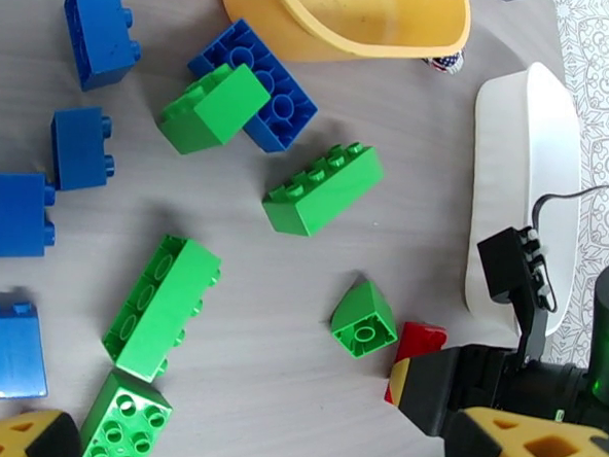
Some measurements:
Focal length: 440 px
1. the green brick at (299, 207), width
In centimetres, please. No need to be exact. Leave out the unit.
3
2. Find the depth of the chunky blue plastic brick at (100, 23). In centimetres, please. No need to be exact. Leave out the unit.
15
